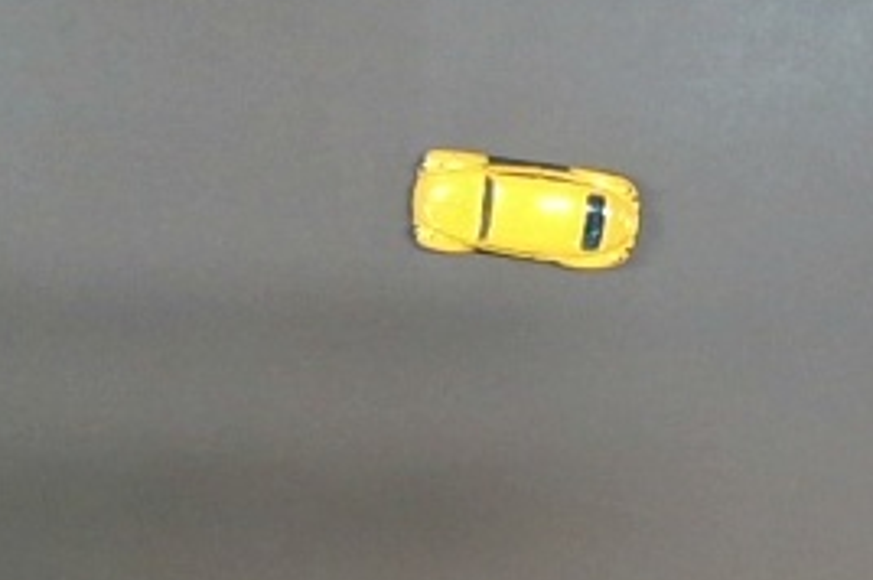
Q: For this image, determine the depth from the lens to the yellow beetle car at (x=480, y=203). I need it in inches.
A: Looks like 23.0 in.
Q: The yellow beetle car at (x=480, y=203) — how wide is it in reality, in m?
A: 0.042 m wide.
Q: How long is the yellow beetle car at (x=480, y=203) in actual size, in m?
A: around 0.106 m
